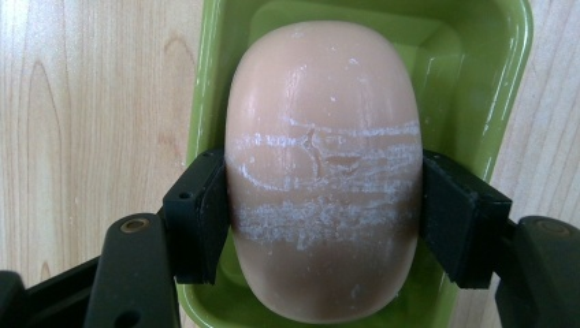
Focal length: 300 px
The range from the camera to the pale soap bar near [322, 170] is 6.6 cm.
The straight-line distance between point [499, 59] and the green dish near [505, 82] is 0.7 cm.
From the viewpoint of this photo, the green dish near [505, 82] is 8.1 cm away.
Along the camera's viewing axis, point [81, 213] is 13.9 cm out.
Measured in 3D, the distance from the pale soap bar near [322, 170] to point [309, 196] is 0.7 cm.
